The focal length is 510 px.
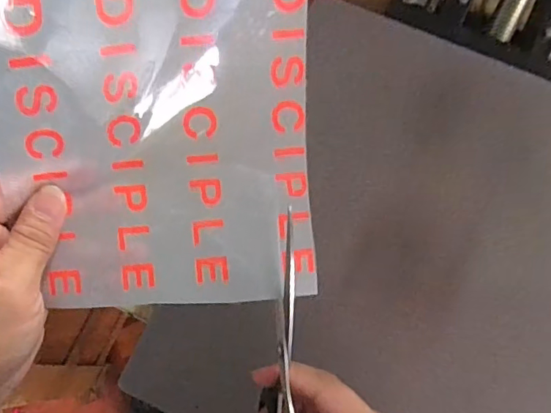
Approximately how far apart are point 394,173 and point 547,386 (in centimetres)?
23.3

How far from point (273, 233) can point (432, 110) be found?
1.041 ft

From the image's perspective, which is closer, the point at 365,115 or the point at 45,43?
the point at 45,43

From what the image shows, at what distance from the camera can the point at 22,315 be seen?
219 mm

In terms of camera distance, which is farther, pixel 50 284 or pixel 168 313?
pixel 168 313

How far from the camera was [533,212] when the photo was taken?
520 mm

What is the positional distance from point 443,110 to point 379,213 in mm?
122

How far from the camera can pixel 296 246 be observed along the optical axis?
0.919 ft

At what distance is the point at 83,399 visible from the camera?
3.962 ft

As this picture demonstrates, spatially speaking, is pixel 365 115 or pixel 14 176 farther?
pixel 365 115

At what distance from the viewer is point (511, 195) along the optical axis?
525 mm

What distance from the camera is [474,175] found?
1.738ft

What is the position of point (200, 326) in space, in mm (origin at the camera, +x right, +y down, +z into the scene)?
(-71, 111, 454)

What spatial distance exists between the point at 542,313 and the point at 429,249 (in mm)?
111

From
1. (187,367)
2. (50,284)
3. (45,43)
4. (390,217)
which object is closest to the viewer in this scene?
(45,43)

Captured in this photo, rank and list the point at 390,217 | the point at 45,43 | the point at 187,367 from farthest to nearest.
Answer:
1. the point at 390,217
2. the point at 187,367
3. the point at 45,43

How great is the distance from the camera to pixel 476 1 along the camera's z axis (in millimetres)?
758

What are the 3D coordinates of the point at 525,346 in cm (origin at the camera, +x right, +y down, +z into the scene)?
(22.1, 12.9, 48.2)

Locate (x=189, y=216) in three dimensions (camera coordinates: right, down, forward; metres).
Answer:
(-0.048, 0.006, 0.271)

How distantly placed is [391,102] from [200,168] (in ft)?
1.029

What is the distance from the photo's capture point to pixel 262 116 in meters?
0.278

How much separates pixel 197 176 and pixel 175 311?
220 mm

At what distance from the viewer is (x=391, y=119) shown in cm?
53.4
